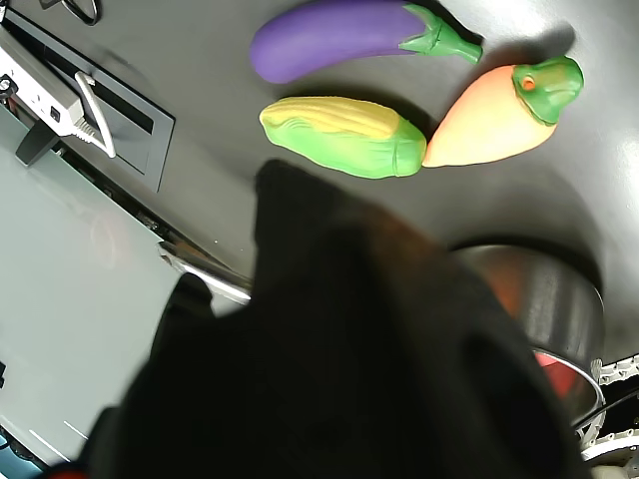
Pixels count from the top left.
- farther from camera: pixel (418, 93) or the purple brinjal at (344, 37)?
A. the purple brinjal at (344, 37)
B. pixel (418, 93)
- B
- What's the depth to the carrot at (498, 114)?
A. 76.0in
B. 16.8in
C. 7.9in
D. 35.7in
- C
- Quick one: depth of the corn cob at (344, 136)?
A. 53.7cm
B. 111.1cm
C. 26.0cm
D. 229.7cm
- C
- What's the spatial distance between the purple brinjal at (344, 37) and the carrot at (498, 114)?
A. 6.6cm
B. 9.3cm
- B
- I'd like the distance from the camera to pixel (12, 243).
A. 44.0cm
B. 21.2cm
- A
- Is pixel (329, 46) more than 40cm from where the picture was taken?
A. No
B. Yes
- A
